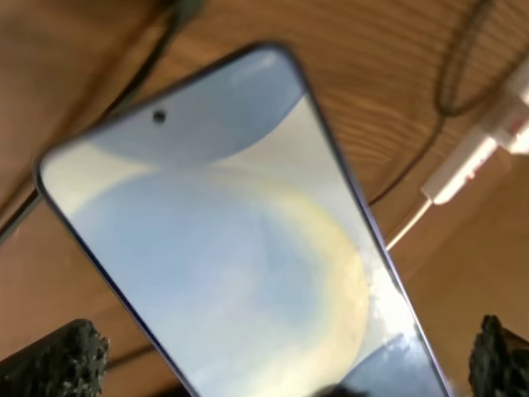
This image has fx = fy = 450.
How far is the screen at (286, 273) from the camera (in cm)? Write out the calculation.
Actual size ≈ 7.6 cm
Opposite edges: (151, 341), (376, 228)
Size in the image = √((376 − 151)² + (341 − 228)²) = 252 px
Depth = focal length × actual size ÷ size in the image = 450 × 7.6 ÷ 252 = 13.6 cm
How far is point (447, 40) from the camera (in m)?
0.32
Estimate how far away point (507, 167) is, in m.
0.79
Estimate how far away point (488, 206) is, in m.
0.87
